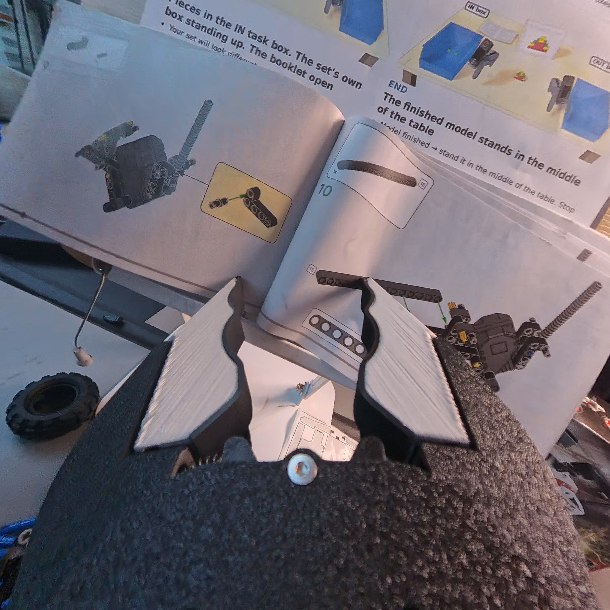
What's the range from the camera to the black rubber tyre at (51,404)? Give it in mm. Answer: Roughly 224 millimeters.
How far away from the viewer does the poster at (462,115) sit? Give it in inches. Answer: It's 5.6 inches away.
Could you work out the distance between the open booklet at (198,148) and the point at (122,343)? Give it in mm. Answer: 256 millimeters
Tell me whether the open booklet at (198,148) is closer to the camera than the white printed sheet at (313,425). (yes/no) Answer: yes
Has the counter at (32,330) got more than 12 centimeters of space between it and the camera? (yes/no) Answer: yes
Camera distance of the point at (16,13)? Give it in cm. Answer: Estimated at 338.8 centimeters.
